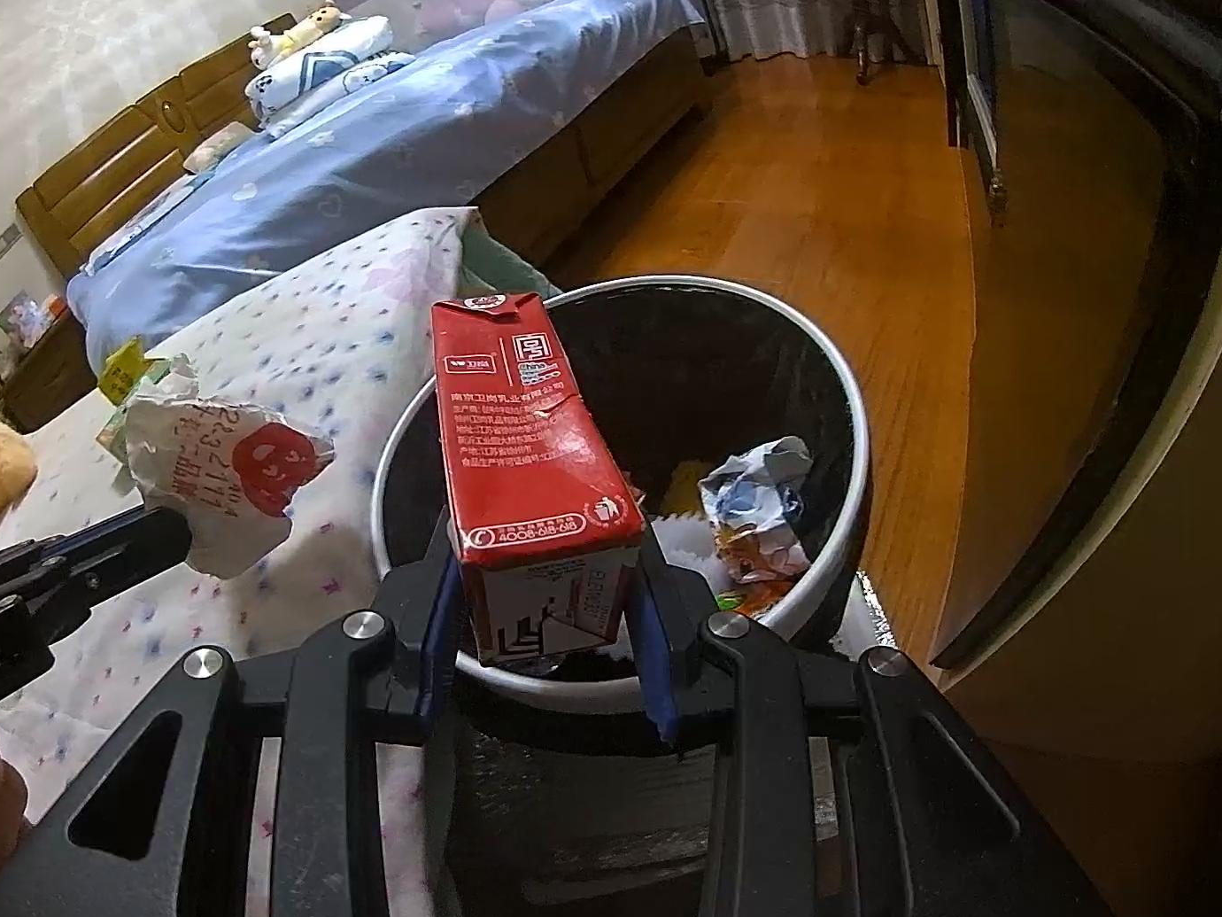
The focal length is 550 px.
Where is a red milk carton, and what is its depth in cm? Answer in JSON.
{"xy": [545, 515], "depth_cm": 8.8}
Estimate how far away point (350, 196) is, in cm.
69.6
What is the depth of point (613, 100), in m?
1.135
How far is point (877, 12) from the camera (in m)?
1.370
